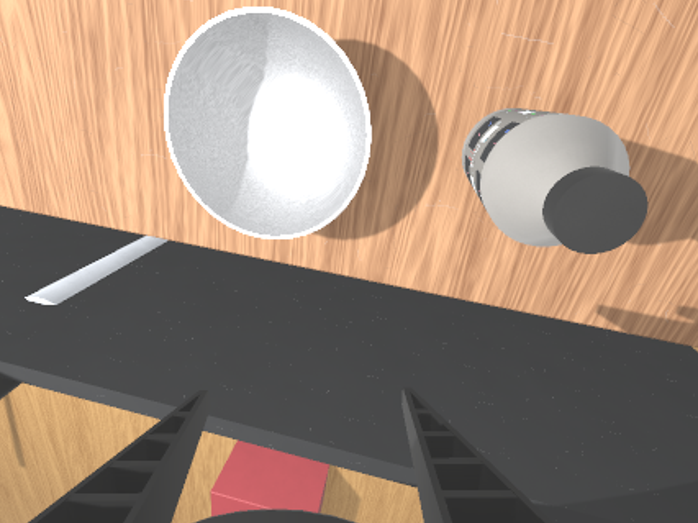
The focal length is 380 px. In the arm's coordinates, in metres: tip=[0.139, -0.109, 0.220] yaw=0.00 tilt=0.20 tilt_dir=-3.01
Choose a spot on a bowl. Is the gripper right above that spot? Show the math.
Bowl: pixel (267, 123)
Where the gripper would land: (377, 207)
Error right in the picture ~ -0.090 m
Error up in the picture ~ 0.066 m
Picture right, in the arm's axes = (cos(yaw), sin(yaw)) = (cos(0.00), sin(0.00)) = (1.000, 0.000)
Picture up, in the arm's axes = (-sin(yaw), cos(yaw)) = (0.000, 1.000)
Move = error right * picture right + error up * picture up = -0.090 * (1.000, 0.000) + 0.066 * (0.000, 1.000) = (-0.090, 0.066) m
Target = tip + move = (0.139, -0.109) + (-0.090, 0.066) = (0.049, -0.043) m
Distance to move = sqrt((-0.090)**2 + 0.066**2) = 0.112 m
Lined up (within 0.02 m)? 0.112 >= 0.02, so no
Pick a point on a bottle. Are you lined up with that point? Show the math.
Bottle: pixel (539, 164)
Where the gripper would land: (377, 207)
Error right in the picture ~ 0.080 m
Error up in the picture ~ 0.058 m
Picture right, in the arm's axes = (cos(yaw), sin(yaw)) = (cos(0.00), sin(0.00)) = (1.000, 0.000)
Picture up, in the arm's axes = (-sin(yaw), cos(yaw)) = (0.000, 1.000)
Move = error right * picture right + error up * picture up = 0.080 * (1.000, 0.000) + 0.058 * (0.000, 1.000) = (0.080, 0.058) m
Target = tip + move = (0.139, -0.109) + (0.080, 0.058) = (0.219, -0.051) m
Distance to move = sqrt(0.080**2 + 0.058**2) = 0.099 m
Lined up (within 0.02 m)? 0.099 >= 0.02, so no
